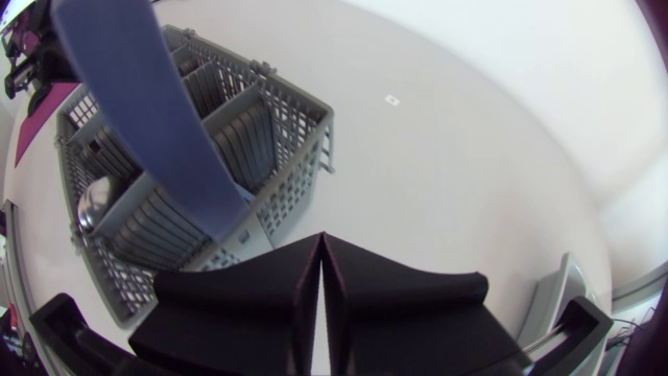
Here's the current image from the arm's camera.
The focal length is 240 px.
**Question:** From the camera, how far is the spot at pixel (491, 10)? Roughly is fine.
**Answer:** Roughly 29 centimetres

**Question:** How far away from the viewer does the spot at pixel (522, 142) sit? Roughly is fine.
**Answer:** Roughly 31 centimetres

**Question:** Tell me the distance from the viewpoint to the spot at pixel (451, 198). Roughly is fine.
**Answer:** Roughly 24 centimetres

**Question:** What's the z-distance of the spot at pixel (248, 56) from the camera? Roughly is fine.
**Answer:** Roughly 32 centimetres

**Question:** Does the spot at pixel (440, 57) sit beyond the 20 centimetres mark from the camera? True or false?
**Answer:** True

